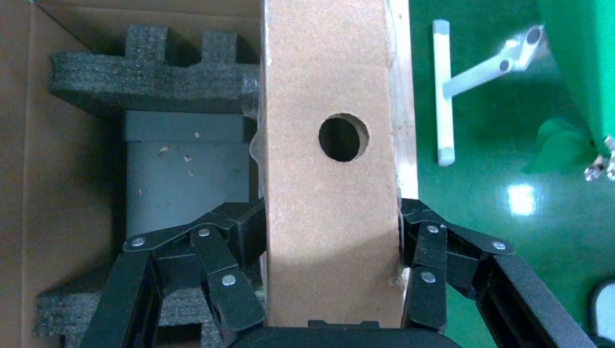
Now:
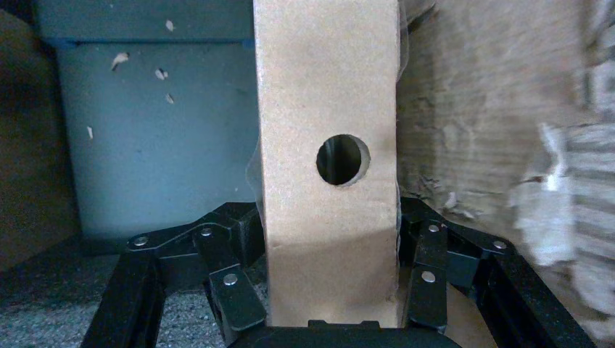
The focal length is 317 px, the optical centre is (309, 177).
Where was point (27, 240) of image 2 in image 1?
[94, 257]
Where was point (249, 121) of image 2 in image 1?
[238, 188]
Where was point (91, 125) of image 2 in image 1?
[141, 187]
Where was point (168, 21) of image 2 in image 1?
[196, 132]
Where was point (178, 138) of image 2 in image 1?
[193, 197]
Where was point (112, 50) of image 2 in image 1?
[160, 145]
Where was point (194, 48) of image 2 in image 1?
[208, 144]
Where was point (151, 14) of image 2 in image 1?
[186, 128]
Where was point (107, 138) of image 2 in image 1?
[150, 196]
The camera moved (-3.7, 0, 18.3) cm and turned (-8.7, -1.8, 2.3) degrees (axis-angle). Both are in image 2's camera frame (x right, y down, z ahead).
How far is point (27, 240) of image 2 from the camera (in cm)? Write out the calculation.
In image 1: (94, 257)
Lens distortion: small
Corrected for the turn = (94, 257) rotated by (8.7, 1.8, -2.3) degrees = (116, 214)
Parallax in x = 116 - 27 = 89 px
Pixels from centre = 116 - 309 = -193 px
Depth = (focal length × move right - pixels from centre × move ahead) / parallax = (317 × (-3.7) - (-193) × 18.3) / 89 = (-1172.9 - (-3531.9)) / 89 = 2359 / 89 = 26.5 cm
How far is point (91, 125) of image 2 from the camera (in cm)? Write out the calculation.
In image 1: (141, 187)
Lens distortion: small
Corrected for the turn = (141, 187) rotated by (8.7, 1.8, -2.3) degrees = (152, 145)
Parallax in x = 152 - 91 = 61 px
Pixels from centre = 152 - 309 = -157 px
Depth = (focal length × move right - pixels from centre × move ahead) / parallax = (317 × (-3.7) - (-157) × 18.3) / 61 = (-1172.9 - (-2873.1)) / 61 = 1700.2 / 61 = 27.9 cm
